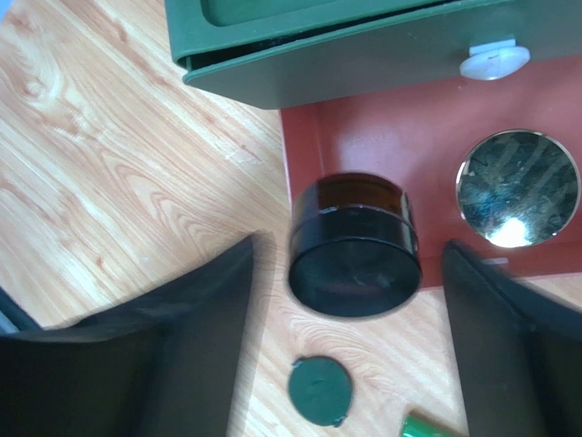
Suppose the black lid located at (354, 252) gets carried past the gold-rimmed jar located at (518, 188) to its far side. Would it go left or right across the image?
right
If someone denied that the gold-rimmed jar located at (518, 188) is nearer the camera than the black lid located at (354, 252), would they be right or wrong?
right
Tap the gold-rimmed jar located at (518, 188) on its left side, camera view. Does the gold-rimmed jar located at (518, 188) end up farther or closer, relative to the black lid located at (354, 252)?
farther
